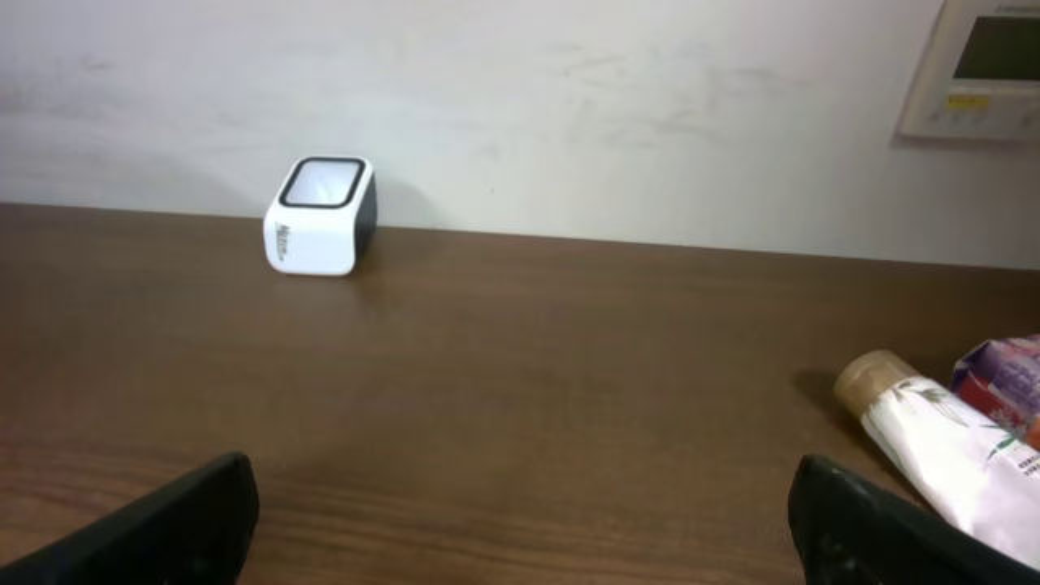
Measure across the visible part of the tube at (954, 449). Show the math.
Actual size ~ 5.7 cm
Edges: (923, 495), (979, 413)
Size in the image = sqrt((979 - 923)**2 + (495 - 413)**2) = 99 px
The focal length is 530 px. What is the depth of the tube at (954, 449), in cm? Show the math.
Depth = focal length * actual size / size in the image = 530 * 5.7 / 99 = 30.5 cm
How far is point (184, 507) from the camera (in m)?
0.075
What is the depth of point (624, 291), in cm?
52.2
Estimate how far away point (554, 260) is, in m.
0.577
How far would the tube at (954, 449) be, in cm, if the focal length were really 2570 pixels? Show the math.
Depth = focal length * actual size / size in the image = 2570 * 5.7 / 99 = 148.0 cm
